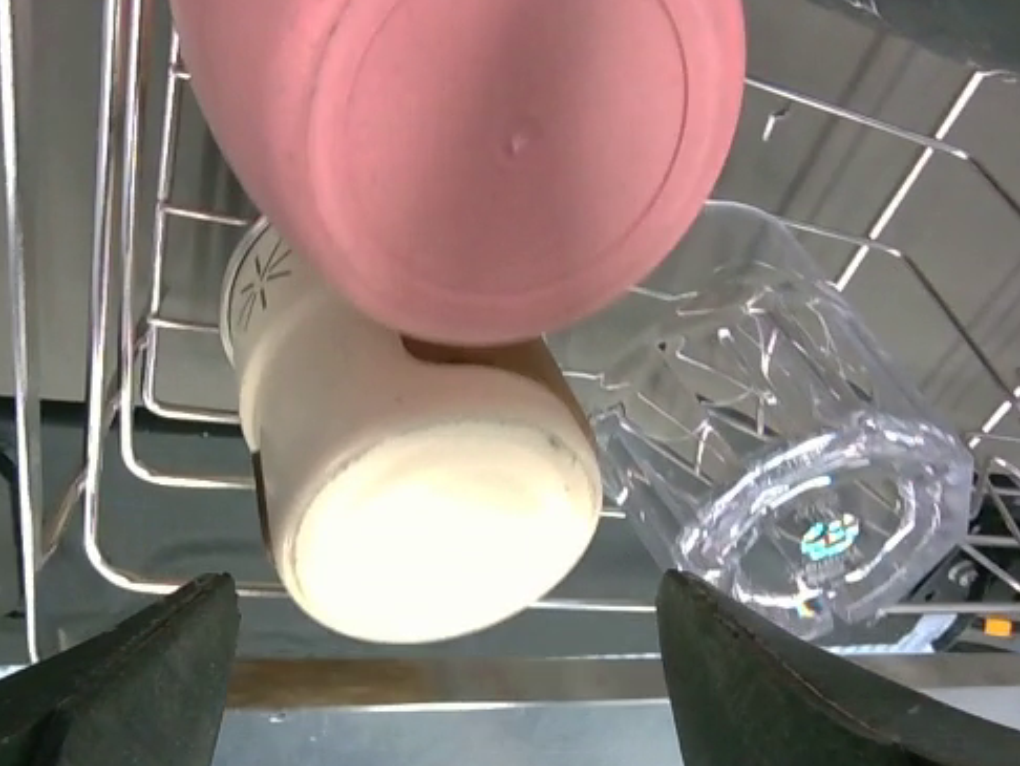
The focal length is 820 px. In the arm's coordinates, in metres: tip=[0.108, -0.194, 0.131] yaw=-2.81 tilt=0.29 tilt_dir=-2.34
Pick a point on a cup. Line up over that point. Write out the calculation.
Cup: pixel (431, 473)
Going straight down, the gripper lands at: (434, 563)
Offset right in the picture ≈ 0.000 m
Offset up in the picture ≈ 0.021 m
Picture right, in the arm's axes = (cos(yaw), sin(yaw)) = (cos(-2.81), sin(-2.81)) = (-0.946, -0.326)
Picture up, in the arm's axes = (-sin(yaw), cos(yaw)) = (0.326, -0.946)
Move = offset right · picture right + offset up · picture up = 0.000 · (-0.946, -0.326) + 0.021 · (0.326, -0.946) = (0.007, -0.020) m
Target = tip + move = (0.108, -0.194) + (0.007, -0.020) = (0.115, -0.214) m
Length of the move = √(0.007² + (-0.020)²) = 0.021 m
Lined up before the move (within 0.02 m)? 0.021 ≥ 0.02, so no
